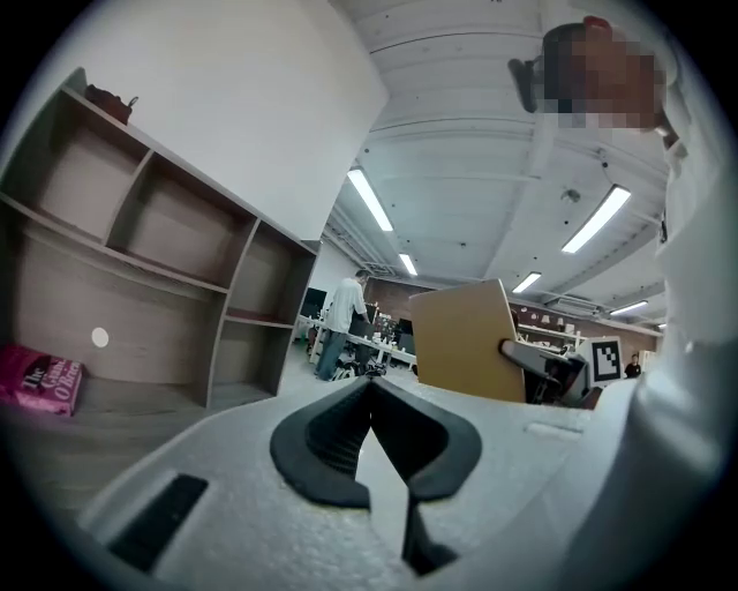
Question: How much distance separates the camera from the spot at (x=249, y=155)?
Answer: 0.42 m

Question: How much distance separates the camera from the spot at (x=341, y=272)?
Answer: 5.13 m

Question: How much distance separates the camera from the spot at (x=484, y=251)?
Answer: 2.94 m

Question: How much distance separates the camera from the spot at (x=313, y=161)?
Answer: 0.64 m

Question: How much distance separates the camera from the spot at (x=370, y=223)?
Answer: 3.24 m

